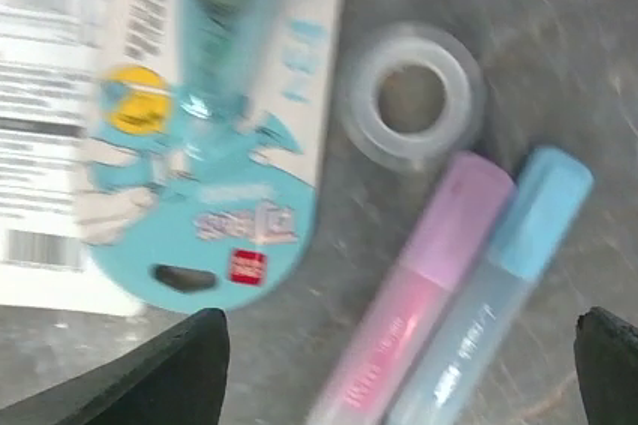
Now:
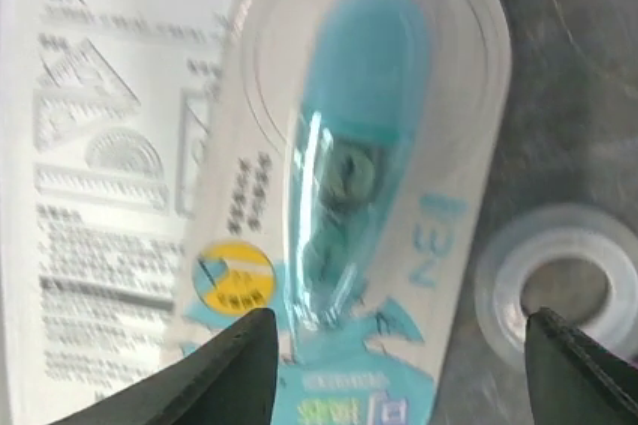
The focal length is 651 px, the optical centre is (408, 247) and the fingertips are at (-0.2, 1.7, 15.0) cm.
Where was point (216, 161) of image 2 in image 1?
out of view
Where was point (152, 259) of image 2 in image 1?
[62, 87]
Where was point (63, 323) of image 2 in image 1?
out of view
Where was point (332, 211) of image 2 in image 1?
[212, 14]
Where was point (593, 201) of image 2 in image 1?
[426, 20]
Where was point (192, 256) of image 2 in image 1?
[97, 81]
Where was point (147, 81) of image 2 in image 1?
out of view
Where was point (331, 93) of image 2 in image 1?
out of view
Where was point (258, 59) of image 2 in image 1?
out of view
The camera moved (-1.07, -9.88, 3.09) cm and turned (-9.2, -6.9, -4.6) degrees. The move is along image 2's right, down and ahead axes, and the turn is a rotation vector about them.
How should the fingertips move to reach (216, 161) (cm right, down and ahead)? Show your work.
Match in image 1: out of view, so can't triangulate
Estimated depth ≈ 17.3 cm
Right of the camera = (x - centre x) × depth / focal length = (216 - 408) × 17.3 / 651 = -5.1 cm
Down from the camera = (y - centre y) × depth / focal length = (161 - 247) × 17.3 / 651 = -2.3 cm
Offset = (right, down, depth) - fingertips = (-5.1, -2.3, 17.3) - (-0.2, 1.7, 15.0) = (-4.9, -4.0, 2.3) cm
Would closing now pinch that exact spot? no
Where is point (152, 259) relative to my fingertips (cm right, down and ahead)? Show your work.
Match in image 1: (62, 87)
Lens distortion: small
Corrected for the turn = (62, 87) rotated by (9.2, 6.9, 4.6) degrees = (159, -42)
Parallax in y = -42 - 259 = -301 px
Pixels from centre = -42 - 247 = -289 px
Depth = (focal length × move down - pixels from centre × move ahead) / parallax = (651 × (-9.88) - (-289) × 3.09) / (-301) = (-6431.88 - (-893.01)) / (-301) = -5538.87 / (-301) = 18.4 cm
Right of the camera = (x - centre x) × depth / focal length = (152 - 408) × 18.4 / 651 = -7.2 cm
Down from the camera = (y - centre y) × depth / focal length = (259 - 247) × 18.4 / 651 = 0.3 cm
Offset = (right, down, depth) - fingertips = (-7.2, 0.3, 18.4) - (-0.2, 1.7, 15.0) = (-7.0, -1.4, 3.4) cm
Would closing now pinch that exact spot? no
